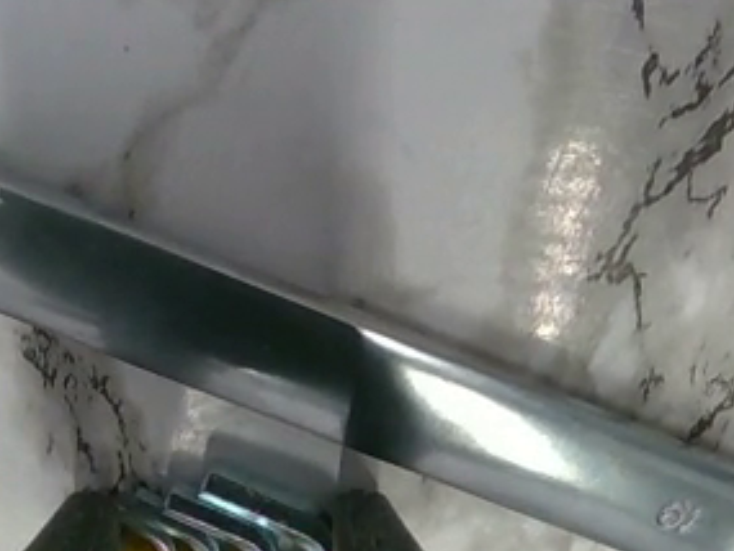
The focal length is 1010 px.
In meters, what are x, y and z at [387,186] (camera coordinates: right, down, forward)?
(0.002, -0.010, 0.124)

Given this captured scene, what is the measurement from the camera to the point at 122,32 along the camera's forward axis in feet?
0.373

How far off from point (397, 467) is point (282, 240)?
0.040m

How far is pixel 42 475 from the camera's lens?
0.467 feet

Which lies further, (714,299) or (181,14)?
(714,299)

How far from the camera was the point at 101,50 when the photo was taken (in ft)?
0.375

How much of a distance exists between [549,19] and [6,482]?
0.317 ft

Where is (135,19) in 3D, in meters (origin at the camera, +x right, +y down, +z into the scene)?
(-0.026, -0.028, 0.113)

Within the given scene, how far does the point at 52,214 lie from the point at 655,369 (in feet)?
0.266

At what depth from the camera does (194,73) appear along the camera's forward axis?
11.6cm

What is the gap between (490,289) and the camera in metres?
0.132

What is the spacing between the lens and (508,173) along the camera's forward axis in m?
0.125

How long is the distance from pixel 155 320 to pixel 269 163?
0.024m

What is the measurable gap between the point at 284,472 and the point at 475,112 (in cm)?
5.8

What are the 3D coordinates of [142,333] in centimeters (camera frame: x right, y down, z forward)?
(-2.8, 0.7, 12.6)

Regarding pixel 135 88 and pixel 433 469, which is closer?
pixel 135 88

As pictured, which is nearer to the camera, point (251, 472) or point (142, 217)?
point (142, 217)

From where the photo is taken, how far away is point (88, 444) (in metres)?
0.140

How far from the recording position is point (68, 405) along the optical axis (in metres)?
0.137

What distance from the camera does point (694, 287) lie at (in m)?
0.133

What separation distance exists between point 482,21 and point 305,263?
0.116 feet
